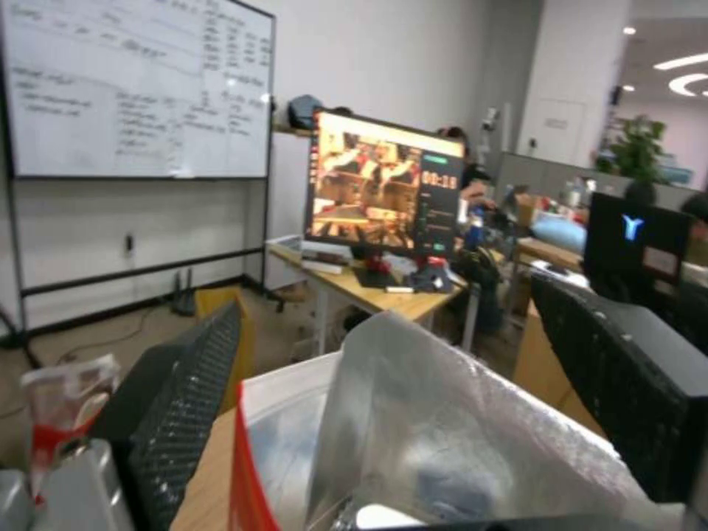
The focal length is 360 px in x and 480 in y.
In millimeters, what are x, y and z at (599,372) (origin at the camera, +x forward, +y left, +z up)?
(90, -63, -20)

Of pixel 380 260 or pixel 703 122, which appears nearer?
pixel 380 260

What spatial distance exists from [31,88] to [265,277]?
5.807 ft

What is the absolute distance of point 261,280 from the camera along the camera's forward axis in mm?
3149

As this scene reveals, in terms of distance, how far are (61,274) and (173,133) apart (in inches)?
38.02

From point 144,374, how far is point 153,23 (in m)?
2.508

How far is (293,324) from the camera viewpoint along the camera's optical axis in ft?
9.322

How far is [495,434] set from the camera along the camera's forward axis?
29.6 centimetres

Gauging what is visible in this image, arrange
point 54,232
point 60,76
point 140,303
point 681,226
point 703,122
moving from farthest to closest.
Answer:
point 703,122 > point 140,303 > point 54,232 > point 60,76 > point 681,226

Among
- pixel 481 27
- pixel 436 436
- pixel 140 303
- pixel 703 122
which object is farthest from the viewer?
pixel 481 27

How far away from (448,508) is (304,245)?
3.816ft

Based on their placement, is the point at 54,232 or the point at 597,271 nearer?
the point at 597,271

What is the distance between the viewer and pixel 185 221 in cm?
281.0

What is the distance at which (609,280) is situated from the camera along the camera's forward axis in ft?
4.586

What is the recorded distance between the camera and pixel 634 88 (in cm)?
505.5

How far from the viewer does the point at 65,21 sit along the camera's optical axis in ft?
5.751

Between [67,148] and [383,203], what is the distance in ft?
5.603

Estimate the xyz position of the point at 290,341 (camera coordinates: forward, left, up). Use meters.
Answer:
(2.627, 0.457, -0.404)

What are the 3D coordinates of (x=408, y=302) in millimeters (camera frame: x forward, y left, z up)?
(1285, -201, -91)

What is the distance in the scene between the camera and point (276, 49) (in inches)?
114.44

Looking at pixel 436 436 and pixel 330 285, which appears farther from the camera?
pixel 330 285

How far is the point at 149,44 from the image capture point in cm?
206.3

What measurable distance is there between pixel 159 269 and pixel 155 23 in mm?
1265
